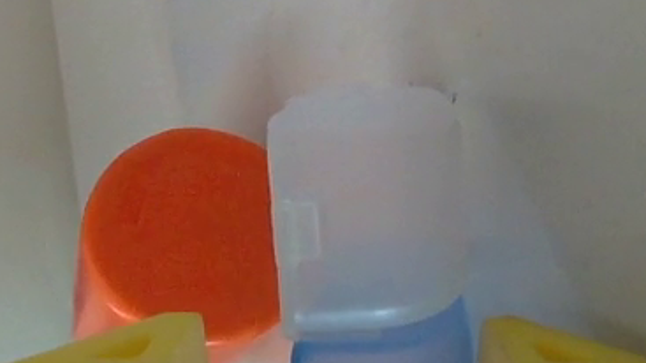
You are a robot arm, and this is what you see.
Q1. If the orange bottle near 175,233 must end up exactly halfway across the photo, which way does it travel, right or left? Return JSON.
A1. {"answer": "right"}

Q2. If I add a logo on one half, which half keeps it off the orange bottle near 175,233, left or right? Return JSON.
A2. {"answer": "right"}

